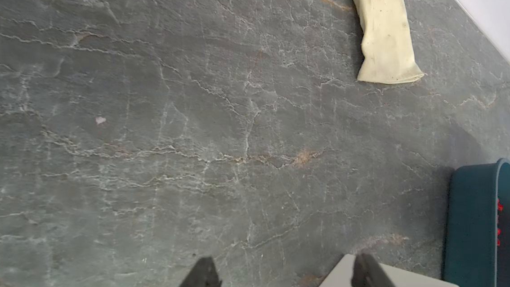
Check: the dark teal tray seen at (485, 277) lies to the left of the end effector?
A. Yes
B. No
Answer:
B.
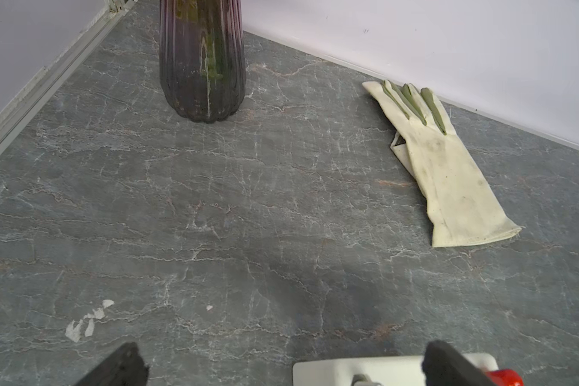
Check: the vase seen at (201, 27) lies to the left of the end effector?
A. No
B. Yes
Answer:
B.
